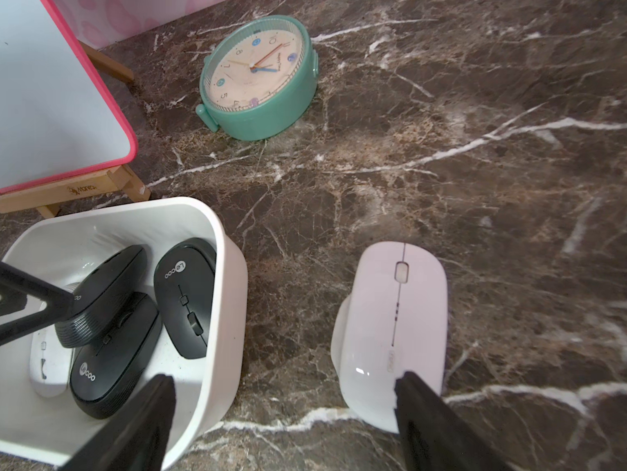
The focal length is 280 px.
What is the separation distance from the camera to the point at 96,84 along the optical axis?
0.679 ft

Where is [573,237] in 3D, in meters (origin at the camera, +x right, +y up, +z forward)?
(0.165, -0.001, 0.199)

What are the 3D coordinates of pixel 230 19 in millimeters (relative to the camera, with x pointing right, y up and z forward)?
(-120, 289, 381)

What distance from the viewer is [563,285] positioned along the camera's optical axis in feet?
0.63

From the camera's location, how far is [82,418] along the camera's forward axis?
0.702 feet

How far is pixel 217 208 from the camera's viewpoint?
0.27 m

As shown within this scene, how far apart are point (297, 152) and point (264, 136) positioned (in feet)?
0.14

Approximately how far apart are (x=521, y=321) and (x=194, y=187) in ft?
0.97

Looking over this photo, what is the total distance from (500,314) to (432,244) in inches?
2.22

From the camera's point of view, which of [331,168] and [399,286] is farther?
[331,168]

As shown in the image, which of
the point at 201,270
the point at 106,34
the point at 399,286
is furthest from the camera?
the point at 106,34

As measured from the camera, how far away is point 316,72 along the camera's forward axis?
0.28 m

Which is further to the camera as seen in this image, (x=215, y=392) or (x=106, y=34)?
(x=106, y=34)

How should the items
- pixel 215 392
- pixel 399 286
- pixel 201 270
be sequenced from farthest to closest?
pixel 201 270 → pixel 399 286 → pixel 215 392

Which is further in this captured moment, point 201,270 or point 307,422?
point 201,270

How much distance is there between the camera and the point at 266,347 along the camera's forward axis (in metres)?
0.22

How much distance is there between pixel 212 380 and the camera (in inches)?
5.98

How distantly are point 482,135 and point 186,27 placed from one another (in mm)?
435

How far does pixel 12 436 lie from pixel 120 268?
5.30 inches

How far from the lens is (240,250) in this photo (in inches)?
8.97

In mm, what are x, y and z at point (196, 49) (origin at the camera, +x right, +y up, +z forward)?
(-169, 249, 376)

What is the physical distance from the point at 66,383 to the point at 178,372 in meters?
0.11

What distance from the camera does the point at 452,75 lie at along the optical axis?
261mm
